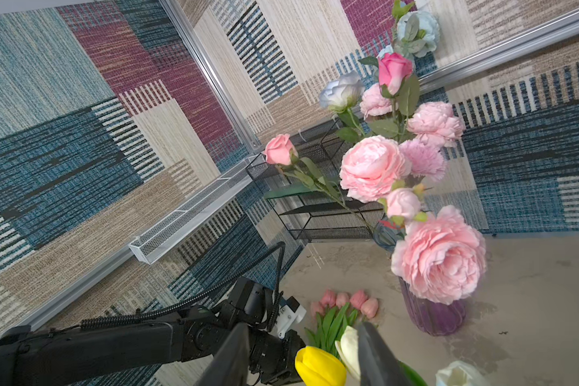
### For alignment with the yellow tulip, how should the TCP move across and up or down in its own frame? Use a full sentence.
Getting the TCP in line with the yellow tulip takes 1.3 centimetres to the right and 14.2 centimetres down.

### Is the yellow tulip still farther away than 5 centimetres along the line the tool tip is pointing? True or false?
true

